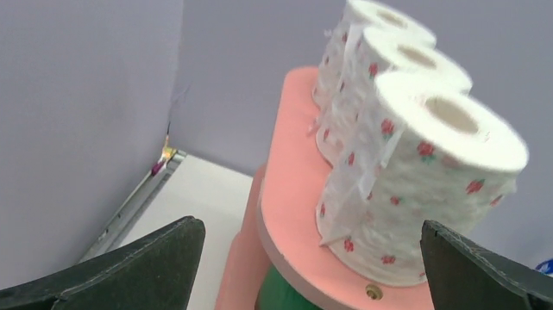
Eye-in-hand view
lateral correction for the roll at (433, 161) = right
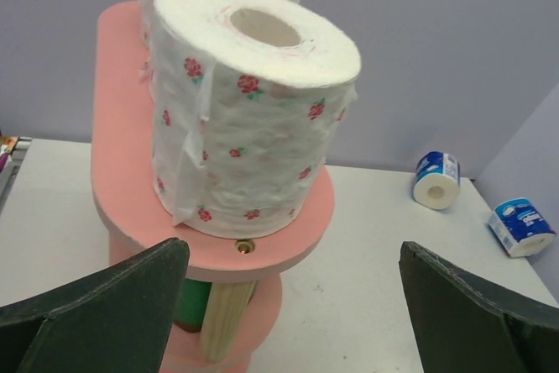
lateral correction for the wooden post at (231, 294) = left
